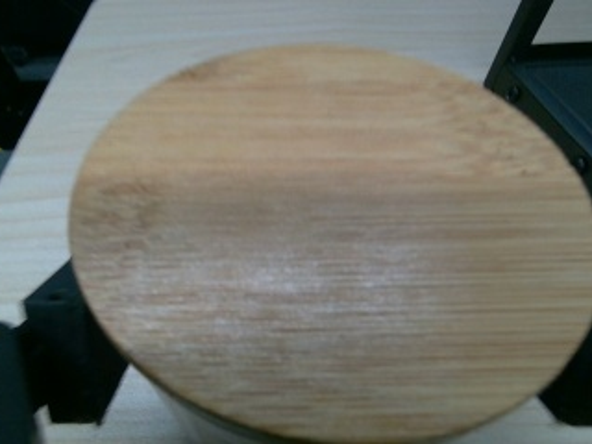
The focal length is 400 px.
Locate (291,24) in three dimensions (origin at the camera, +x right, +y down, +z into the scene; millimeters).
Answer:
(-4, -138, 280)

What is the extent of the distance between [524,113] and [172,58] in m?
0.199

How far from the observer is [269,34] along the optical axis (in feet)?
0.889

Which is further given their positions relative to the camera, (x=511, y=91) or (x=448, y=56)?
(x=448, y=56)

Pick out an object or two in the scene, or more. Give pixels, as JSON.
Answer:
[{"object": "round bamboo lid", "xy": [337, 243]}]

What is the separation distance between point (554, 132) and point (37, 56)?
6.164 ft

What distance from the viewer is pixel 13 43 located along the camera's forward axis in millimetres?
1449

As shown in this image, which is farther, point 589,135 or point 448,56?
point 448,56

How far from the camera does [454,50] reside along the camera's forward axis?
0.262 metres

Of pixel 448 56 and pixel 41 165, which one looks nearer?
pixel 41 165

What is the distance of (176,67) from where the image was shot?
23.9 cm

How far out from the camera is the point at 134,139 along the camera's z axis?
58 mm

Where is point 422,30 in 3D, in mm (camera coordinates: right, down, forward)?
(87, -132, 281)

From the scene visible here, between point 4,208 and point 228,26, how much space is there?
189mm

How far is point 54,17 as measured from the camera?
1322 mm

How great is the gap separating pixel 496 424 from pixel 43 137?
0.221m

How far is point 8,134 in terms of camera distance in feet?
3.869

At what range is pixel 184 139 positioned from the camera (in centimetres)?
5.9
